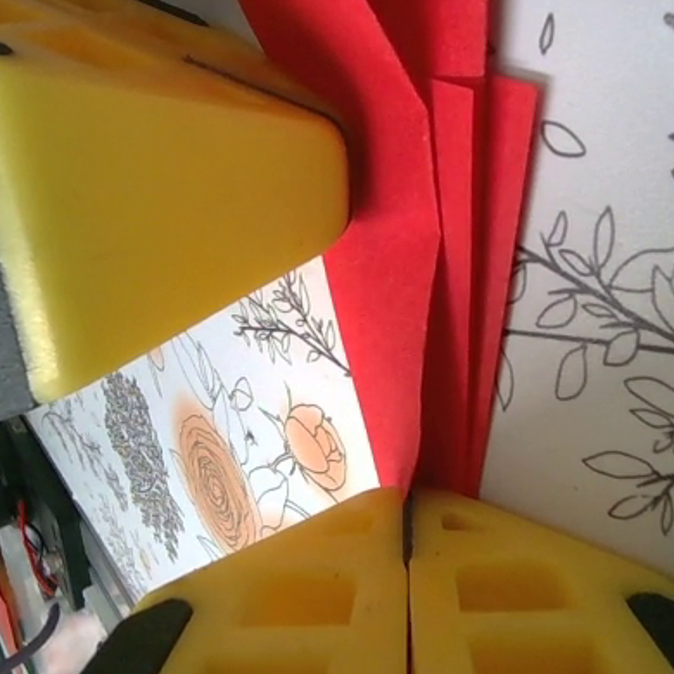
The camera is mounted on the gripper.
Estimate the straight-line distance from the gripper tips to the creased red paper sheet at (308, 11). 68 mm
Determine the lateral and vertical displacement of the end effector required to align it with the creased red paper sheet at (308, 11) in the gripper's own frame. left by 12 mm, then up by 65 mm
